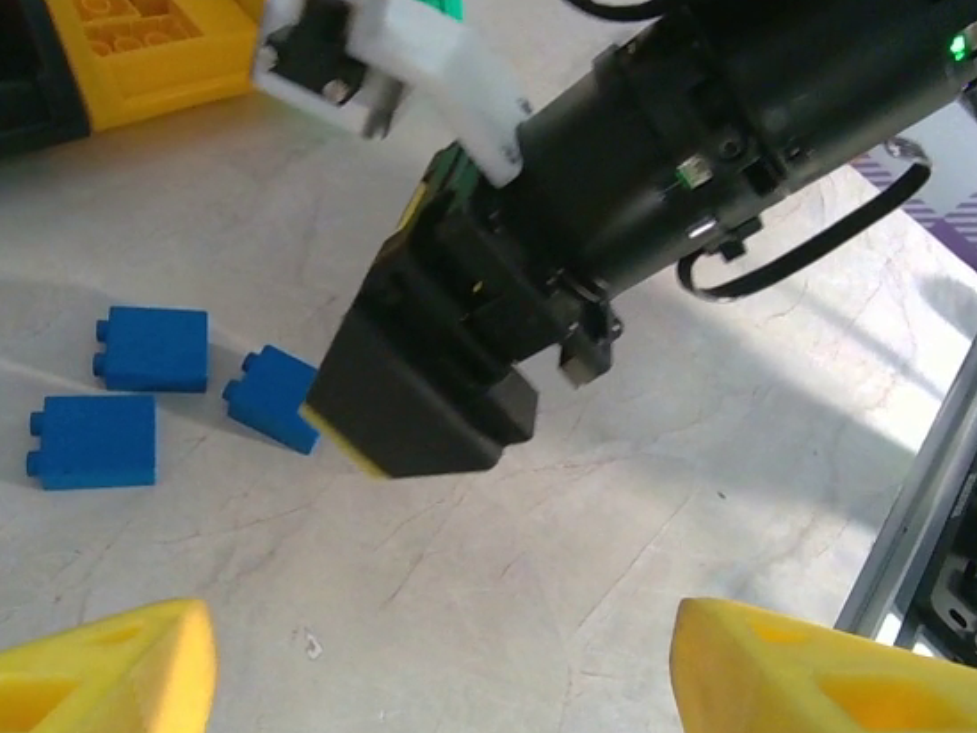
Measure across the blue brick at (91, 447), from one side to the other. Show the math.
True size ≈ 3.4 cm
Edge pixels: (91, 395), (91, 486)
Size in pixels = 486 - 395 = 91 px
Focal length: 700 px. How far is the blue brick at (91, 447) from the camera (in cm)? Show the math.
Depth = focal length × true size / size in pixels = 700 × 3.4 / 91 = 26.2 cm
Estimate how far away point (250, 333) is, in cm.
31.5
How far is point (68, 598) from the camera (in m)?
0.24
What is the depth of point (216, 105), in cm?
38.1
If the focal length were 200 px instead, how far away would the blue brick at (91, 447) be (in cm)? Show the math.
Depth = focal length × true size / size in pixels = 200 × 3.4 / 91 = 7.5 cm
